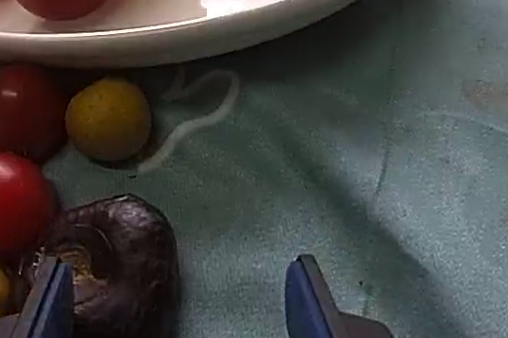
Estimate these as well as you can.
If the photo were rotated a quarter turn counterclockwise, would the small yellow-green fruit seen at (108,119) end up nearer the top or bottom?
Bottom.
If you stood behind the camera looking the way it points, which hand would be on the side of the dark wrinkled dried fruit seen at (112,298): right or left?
Left.
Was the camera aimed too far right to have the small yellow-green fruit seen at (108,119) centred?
Yes.
